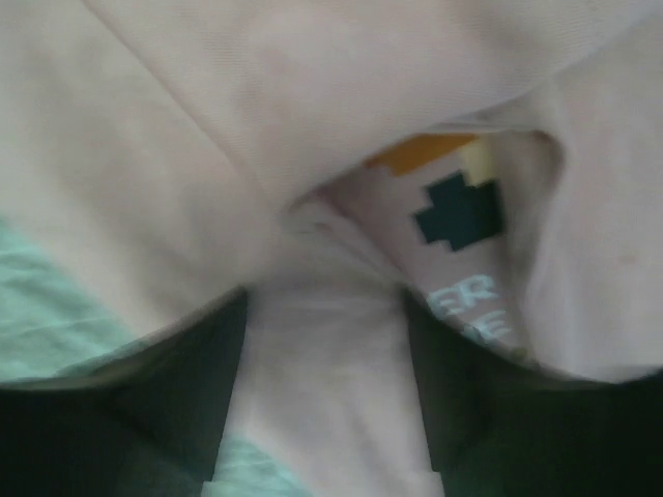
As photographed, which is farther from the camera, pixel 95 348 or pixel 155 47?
pixel 95 348

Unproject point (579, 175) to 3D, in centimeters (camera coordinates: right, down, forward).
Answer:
(7.4, -2.2, 12.4)

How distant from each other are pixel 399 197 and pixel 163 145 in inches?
2.82

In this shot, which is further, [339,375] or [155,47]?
[339,375]

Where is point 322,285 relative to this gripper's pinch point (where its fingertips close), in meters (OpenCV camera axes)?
(-0.001, -0.005, -0.002)

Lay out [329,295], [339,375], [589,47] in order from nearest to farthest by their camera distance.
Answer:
[589,47], [329,295], [339,375]

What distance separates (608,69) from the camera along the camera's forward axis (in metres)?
0.104

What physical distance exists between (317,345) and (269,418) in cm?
5.8

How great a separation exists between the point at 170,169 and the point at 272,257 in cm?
4.3

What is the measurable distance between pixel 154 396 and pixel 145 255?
7.7cm

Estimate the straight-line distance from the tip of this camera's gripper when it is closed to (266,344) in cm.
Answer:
3.7

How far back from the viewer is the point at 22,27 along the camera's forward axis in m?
0.097

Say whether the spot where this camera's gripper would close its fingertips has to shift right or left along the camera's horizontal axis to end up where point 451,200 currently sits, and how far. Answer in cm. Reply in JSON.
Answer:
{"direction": "right", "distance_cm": 4.1}

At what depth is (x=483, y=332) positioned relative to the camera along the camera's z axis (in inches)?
6.38

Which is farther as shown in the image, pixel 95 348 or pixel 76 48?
pixel 95 348

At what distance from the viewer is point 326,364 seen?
0.567 feet

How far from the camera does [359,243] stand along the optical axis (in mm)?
134

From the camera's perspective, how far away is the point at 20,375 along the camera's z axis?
0.585 feet

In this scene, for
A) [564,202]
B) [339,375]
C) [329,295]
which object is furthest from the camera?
[339,375]

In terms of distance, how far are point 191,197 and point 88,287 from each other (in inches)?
2.40

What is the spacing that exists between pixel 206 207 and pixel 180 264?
0.090 feet

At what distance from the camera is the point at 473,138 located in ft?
0.388

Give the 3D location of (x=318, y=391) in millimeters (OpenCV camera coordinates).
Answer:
(-10, 66, 184)

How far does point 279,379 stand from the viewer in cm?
17.9

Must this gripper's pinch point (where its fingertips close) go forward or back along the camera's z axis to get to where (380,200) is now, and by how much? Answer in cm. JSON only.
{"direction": "back", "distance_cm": 2.0}

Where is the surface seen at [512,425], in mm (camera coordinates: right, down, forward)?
(25, 26, 59)

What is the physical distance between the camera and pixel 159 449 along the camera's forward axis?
0.080 meters
